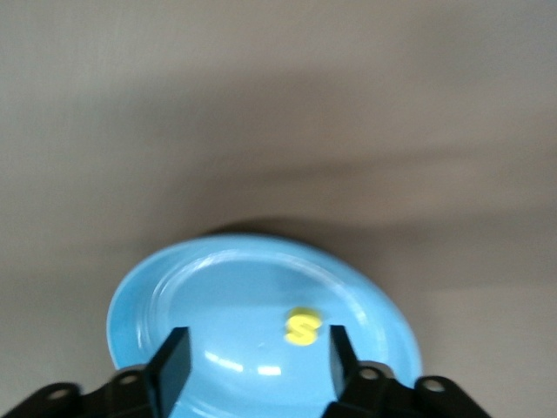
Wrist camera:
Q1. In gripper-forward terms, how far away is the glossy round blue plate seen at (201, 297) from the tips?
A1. about 0.051 m

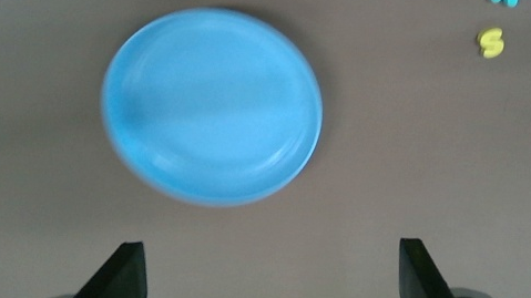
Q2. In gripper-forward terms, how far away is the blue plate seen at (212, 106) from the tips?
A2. about 0.246 m

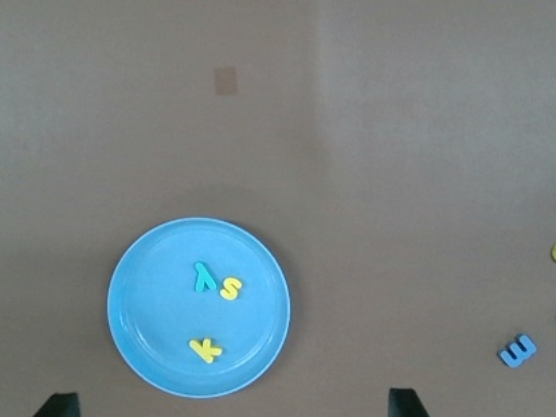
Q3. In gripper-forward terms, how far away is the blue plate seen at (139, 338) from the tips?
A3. about 0.402 m

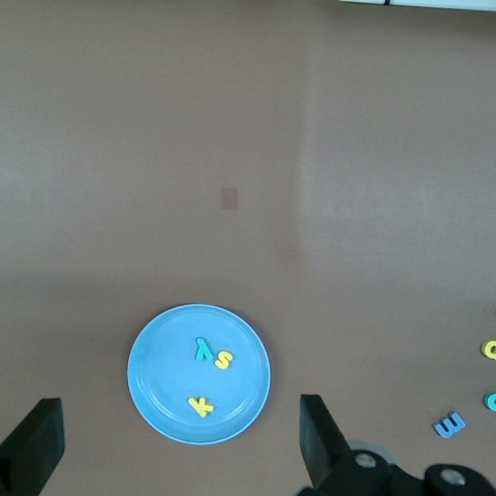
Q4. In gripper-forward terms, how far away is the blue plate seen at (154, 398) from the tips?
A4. about 0.392 m

